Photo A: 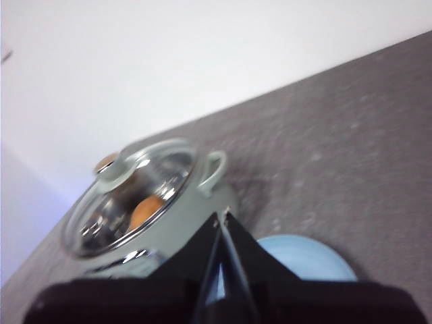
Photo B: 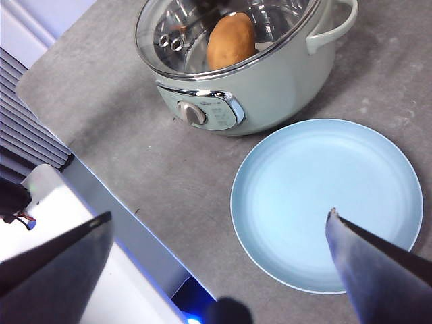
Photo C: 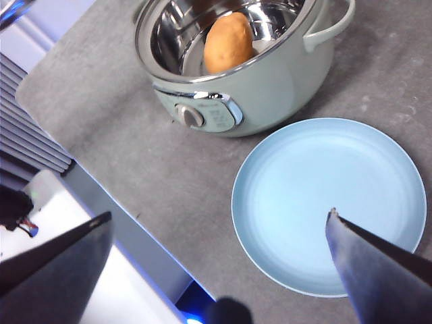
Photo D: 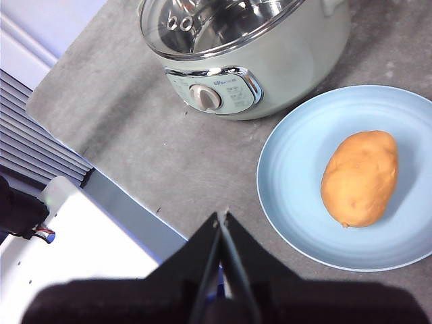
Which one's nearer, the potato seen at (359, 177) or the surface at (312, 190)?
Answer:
potato seen at (359, 177)
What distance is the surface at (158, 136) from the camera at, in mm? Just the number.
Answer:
480
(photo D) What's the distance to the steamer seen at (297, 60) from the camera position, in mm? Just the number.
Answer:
322
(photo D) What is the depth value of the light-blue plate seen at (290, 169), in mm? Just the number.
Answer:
354
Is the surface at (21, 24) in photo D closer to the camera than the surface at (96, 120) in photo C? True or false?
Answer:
false
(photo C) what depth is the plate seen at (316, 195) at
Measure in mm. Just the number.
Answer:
352
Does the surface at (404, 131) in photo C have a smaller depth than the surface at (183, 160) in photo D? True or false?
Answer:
true
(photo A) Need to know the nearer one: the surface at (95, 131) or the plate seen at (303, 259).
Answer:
plate seen at (303, 259)
